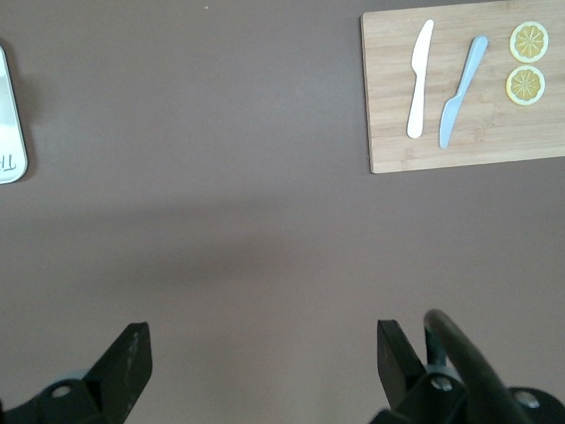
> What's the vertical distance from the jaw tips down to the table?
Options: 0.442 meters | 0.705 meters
0.442 meters
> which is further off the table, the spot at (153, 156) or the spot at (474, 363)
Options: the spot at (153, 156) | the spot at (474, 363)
the spot at (474, 363)
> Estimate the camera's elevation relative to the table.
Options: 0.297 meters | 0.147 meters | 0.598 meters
0.598 meters
